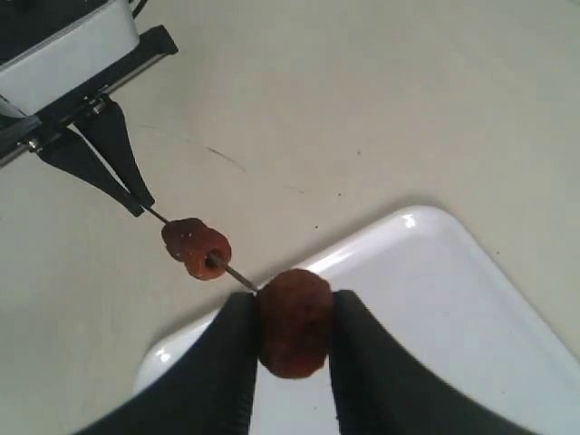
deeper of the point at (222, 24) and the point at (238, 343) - The point at (222, 24)
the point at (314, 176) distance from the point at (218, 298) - 13.1 cm
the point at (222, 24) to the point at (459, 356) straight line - 50.2 cm
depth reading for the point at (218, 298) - 35.7 cm
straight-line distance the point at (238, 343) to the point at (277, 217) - 29.0 cm
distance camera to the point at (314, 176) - 39.1 cm
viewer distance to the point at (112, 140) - 25.8 cm
